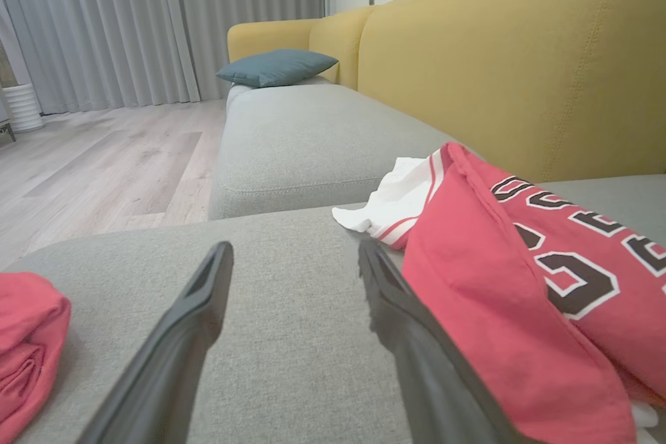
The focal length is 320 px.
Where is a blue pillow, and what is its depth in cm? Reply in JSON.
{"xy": [281, 67], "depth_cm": 153.6}
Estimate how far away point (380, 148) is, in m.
0.629
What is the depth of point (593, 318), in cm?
15.6
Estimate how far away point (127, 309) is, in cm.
26.1
